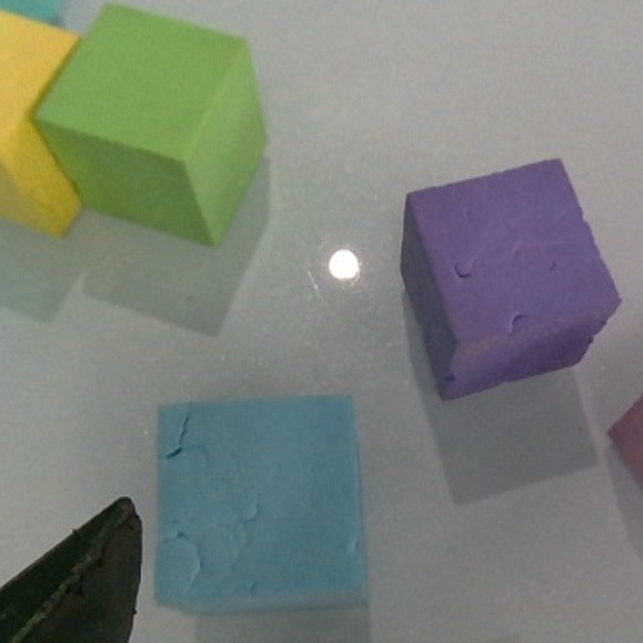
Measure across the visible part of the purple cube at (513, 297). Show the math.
True size ~ 7.5 cm
Edges: (480, 177), (535, 373)
Size in pixels = sqrt((535 - 480)**2 + (373 - 177)**2) = 204 px
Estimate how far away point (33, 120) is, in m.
0.27
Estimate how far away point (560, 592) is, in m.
0.27
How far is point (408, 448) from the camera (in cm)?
28.6
